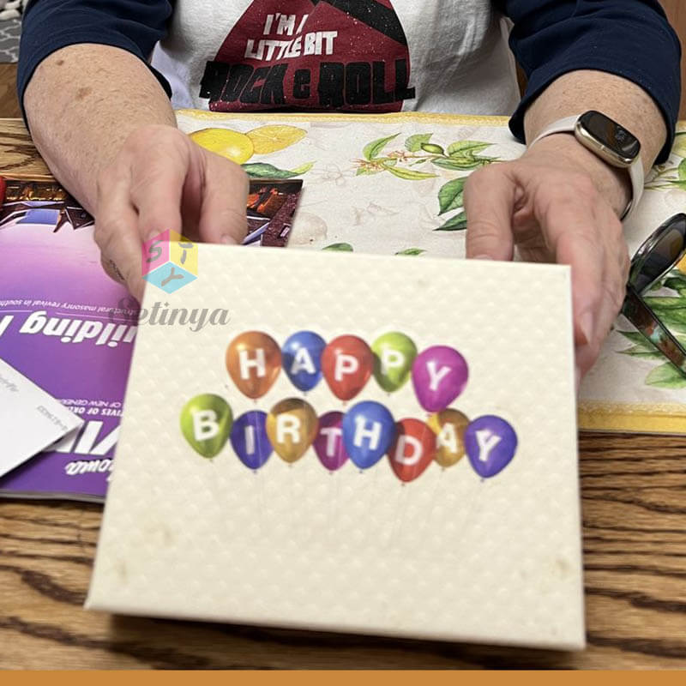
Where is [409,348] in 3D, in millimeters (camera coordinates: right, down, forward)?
(36, 3, 410)

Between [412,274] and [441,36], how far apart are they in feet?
1.91

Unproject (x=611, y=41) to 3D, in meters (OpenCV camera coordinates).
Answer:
(0.25, -0.29, 0.73)

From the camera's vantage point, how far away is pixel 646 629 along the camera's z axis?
1.36 ft

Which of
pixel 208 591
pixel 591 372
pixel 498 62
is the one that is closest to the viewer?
pixel 208 591

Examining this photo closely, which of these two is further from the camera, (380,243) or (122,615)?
(380,243)

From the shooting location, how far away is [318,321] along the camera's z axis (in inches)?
16.3

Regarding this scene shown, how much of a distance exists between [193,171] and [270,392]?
0.70 ft

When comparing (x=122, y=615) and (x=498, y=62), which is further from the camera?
(x=498, y=62)

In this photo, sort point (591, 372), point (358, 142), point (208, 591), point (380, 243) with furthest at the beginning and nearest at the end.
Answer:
point (358, 142), point (380, 243), point (591, 372), point (208, 591)

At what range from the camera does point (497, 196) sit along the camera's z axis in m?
0.53

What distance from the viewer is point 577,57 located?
721 mm

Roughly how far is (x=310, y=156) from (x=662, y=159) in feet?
1.12

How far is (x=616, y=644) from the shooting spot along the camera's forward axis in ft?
1.34

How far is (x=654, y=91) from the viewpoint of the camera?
706 millimetres

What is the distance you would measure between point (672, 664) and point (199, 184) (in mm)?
422

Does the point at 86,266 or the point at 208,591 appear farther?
the point at 86,266

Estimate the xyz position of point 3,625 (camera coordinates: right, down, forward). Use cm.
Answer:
(-18, 15, 41)

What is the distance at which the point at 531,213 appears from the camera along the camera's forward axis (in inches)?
21.8

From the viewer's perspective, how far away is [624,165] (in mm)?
633

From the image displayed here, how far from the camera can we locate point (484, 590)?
36cm

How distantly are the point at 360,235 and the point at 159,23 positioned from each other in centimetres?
41

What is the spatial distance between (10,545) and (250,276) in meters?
0.22
